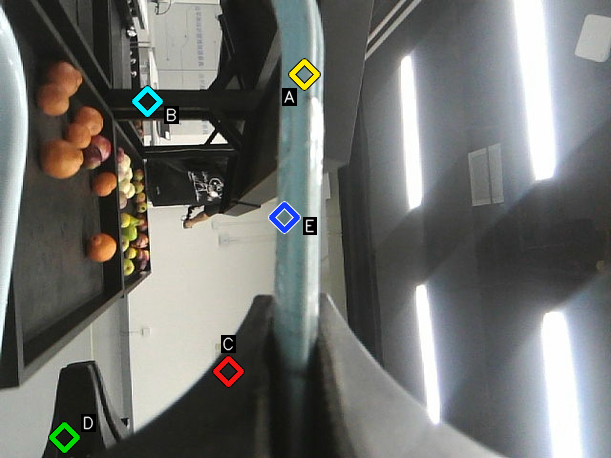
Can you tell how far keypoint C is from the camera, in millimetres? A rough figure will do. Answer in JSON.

{"value_mm": 78}

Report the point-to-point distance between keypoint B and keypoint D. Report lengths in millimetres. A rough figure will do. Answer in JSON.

{"value_mm": 1553}

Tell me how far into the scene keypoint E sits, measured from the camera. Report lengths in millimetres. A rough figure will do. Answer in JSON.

{"value_mm": 88}

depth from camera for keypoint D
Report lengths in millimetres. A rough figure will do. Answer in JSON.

{"value_mm": 346}

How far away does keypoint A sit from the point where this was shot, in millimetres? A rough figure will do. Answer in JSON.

{"value_mm": 89}

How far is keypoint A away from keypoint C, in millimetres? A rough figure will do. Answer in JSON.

{"value_mm": 55}

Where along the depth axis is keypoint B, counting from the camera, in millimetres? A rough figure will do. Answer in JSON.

{"value_mm": 1748}

